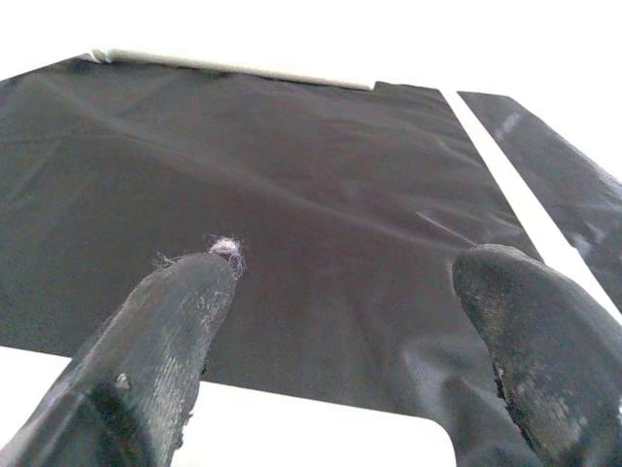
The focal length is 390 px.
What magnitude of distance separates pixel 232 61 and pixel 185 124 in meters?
0.187

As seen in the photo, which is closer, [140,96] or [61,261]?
[61,261]

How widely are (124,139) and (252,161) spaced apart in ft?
0.362

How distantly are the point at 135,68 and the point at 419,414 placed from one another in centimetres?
50.3

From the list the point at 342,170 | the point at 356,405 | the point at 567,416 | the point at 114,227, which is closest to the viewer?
the point at 567,416

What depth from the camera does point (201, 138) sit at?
361 mm

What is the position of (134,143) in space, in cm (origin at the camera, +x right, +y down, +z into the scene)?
(-15.0, -7.1, 33.3)

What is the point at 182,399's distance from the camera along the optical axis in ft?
0.230

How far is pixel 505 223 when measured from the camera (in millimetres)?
313

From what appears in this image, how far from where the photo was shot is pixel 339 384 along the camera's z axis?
18.0 cm

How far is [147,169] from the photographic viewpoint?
30.5 cm

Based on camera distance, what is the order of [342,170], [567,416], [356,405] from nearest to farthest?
[567,416] → [356,405] → [342,170]

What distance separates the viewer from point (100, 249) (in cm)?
23.5

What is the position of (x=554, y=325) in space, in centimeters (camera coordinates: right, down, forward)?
(4.1, 1.7, 6.7)

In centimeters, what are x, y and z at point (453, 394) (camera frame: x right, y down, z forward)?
(6.6, 7.7, 18.1)

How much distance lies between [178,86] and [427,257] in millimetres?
358

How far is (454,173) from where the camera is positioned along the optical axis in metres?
0.380

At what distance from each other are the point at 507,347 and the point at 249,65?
1.713 feet

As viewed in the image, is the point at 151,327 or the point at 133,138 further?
the point at 133,138

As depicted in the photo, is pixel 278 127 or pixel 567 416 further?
pixel 278 127

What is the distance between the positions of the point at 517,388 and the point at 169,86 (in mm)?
478

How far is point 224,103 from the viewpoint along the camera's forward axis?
44.2 centimetres

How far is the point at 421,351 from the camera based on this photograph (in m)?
0.201
